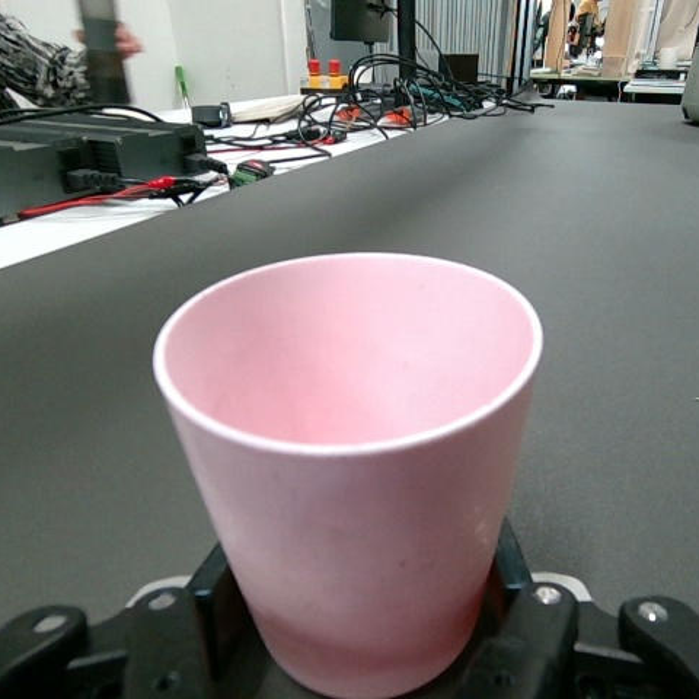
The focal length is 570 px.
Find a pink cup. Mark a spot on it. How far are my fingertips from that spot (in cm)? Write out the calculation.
Where the fingertips would meet: at (374, 569), depth ~ 16.4 cm
Pink cup: at (348, 392), depth ~ 15.0 cm
Forward = object depth - fingertip depth = 15.0 - 16.4 = -1.4 cm
Right of the fingertips ~ -0.6 cm
Down from the fingertips ~ -5.3 cm
Distance = sqrt(forward**2 + right**2 + down**2) = sqrt((-1.4)**2 + (-0.6)**2 + (-5.3)**2) = 5.5 cm
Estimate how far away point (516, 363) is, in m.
0.116
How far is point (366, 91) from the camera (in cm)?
123.8
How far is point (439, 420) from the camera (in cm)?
14.6
